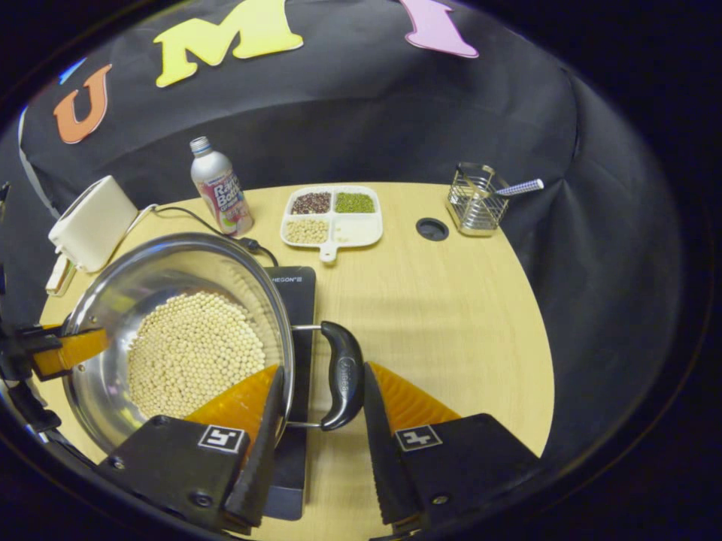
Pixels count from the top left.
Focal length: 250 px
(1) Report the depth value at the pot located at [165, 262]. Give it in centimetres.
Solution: That's 18.0cm.
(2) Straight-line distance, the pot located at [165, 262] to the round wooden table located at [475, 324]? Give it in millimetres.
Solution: Best guess: 359mm.
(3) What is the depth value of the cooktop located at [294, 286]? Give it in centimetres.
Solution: The cooktop located at [294, 286] sits about 24.7cm away.
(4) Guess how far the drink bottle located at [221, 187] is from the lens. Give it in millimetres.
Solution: The camera is 285mm from the drink bottle located at [221, 187].
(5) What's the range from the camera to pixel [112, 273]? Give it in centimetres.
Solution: The camera is 14.9cm from pixel [112, 273].
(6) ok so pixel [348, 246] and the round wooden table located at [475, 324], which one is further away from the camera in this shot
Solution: I'd go with pixel [348, 246].
